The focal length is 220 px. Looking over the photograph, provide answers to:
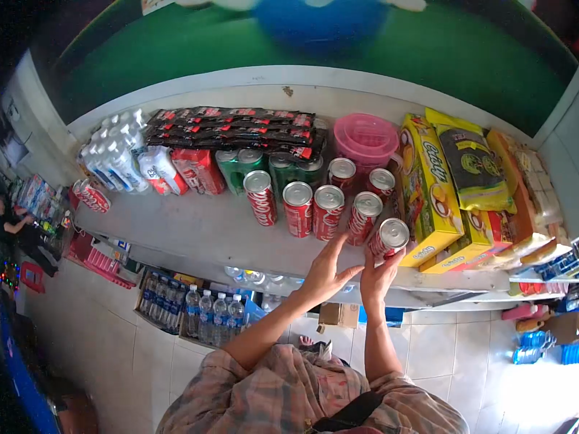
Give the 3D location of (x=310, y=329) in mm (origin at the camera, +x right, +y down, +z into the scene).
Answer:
(115, 667, 1198)

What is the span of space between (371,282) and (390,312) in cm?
90.0

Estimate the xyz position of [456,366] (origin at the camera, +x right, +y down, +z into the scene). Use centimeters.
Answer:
(118.3, 108.7, 98.6)

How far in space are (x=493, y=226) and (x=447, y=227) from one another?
120mm

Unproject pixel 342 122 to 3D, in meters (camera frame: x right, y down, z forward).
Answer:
(0.109, -0.208, 0.444)

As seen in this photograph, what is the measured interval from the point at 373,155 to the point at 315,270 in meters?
0.269

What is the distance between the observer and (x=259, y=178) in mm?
418

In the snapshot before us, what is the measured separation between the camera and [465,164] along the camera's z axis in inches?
12.29

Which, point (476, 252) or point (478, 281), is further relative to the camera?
point (478, 281)

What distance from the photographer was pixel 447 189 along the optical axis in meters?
0.319

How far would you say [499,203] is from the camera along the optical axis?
0.891ft

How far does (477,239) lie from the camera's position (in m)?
0.272

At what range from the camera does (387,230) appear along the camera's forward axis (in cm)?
34.3

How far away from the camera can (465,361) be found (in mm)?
986

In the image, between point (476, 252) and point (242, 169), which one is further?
point (242, 169)

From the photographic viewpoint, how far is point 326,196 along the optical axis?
0.395m

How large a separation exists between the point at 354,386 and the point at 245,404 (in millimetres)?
155

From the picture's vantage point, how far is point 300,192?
1.341 feet

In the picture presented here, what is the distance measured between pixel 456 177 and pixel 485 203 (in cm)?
7.3

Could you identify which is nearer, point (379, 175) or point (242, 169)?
point (379, 175)

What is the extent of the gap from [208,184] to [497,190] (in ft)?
2.087
